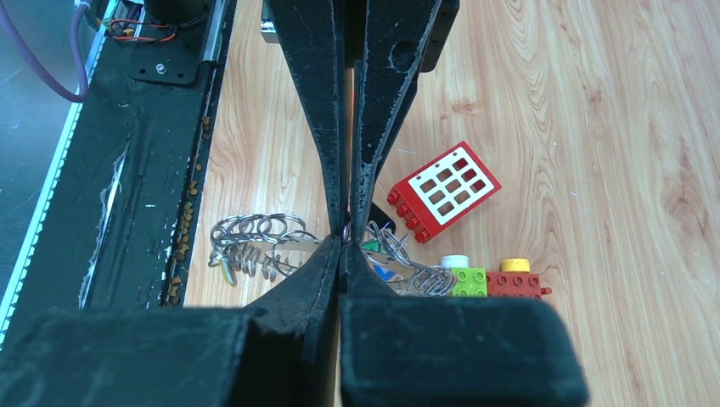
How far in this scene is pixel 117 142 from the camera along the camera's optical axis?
0.37 meters

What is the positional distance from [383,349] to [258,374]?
0.02 metres

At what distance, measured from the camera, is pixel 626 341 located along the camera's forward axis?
37.1 cm

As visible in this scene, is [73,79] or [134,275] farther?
[73,79]

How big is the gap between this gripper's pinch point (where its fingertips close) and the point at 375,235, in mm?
213

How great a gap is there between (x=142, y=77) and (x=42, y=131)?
11.0 cm

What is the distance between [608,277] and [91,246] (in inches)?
20.67

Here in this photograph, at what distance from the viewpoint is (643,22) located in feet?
1.72

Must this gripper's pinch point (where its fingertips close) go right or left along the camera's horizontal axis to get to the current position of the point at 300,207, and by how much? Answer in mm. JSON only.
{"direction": "left", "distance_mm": 52}

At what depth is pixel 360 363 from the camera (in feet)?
0.10

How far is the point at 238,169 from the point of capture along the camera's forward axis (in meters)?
0.38

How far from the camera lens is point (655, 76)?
49.2 cm

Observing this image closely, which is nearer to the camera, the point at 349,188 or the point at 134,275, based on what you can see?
the point at 349,188

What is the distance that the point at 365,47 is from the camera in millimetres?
103

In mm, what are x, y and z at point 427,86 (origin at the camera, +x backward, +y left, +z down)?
(-442, -87, -139)

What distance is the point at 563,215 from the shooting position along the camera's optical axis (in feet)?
1.34

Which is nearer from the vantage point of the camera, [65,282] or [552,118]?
[65,282]

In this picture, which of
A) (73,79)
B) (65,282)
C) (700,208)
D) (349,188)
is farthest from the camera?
(700,208)

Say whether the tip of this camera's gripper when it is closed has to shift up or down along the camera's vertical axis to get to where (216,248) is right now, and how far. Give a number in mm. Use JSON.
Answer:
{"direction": "down", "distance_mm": 27}

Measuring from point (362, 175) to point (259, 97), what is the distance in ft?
1.05

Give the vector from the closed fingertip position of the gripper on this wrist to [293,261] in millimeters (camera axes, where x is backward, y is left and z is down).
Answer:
(-208, 56, 41)

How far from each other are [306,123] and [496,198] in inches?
8.98

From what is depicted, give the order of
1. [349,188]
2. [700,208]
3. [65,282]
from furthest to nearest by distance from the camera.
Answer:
[700,208], [65,282], [349,188]

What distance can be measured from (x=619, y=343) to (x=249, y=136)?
443 millimetres

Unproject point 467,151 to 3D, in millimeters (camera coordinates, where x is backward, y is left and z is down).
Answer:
(-384, -117, -53)

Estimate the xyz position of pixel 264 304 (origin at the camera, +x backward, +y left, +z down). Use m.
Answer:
(-0.081, 0.020, 0.023)

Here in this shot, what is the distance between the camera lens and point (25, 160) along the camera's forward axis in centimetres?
35.4
